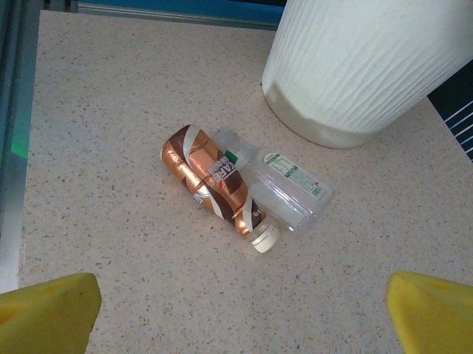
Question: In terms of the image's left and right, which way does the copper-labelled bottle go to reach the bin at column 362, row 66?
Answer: right

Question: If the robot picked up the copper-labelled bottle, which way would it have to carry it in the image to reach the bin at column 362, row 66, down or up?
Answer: up

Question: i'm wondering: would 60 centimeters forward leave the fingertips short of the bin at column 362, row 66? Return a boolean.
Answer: false

